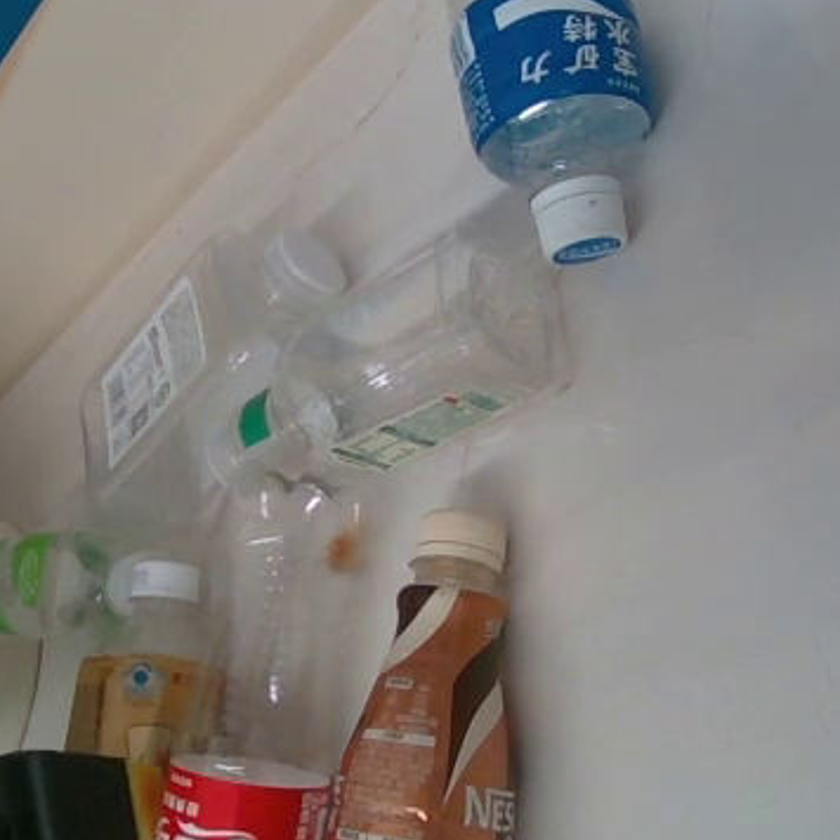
In the image, the sideways direction toward the cap at (579,213) for the gripper is right.
The cap at (579,213) reaches the blue-capped bottle at (546,46) after moving, by the camera's directions, 0.5 inches to the left, 2.0 inches up and 0.4 inches back.
